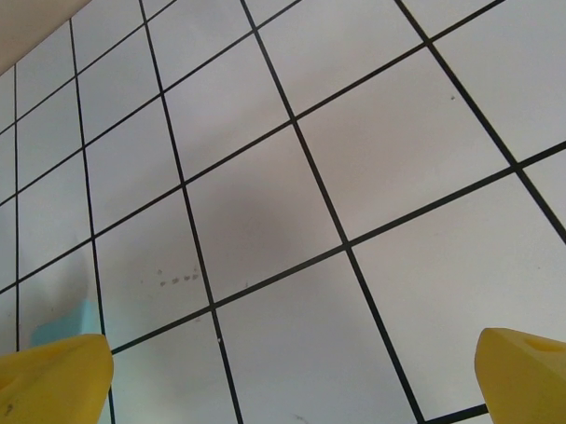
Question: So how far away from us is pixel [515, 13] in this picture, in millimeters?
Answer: 218 millimeters

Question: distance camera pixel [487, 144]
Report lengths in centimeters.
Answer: 20.4 centimeters

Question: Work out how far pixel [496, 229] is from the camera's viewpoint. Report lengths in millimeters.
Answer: 190 millimeters

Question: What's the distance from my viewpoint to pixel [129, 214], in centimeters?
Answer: 30.5 centimeters

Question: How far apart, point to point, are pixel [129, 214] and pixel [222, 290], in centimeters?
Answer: 11.6 centimeters

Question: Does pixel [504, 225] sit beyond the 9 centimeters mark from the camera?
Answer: yep

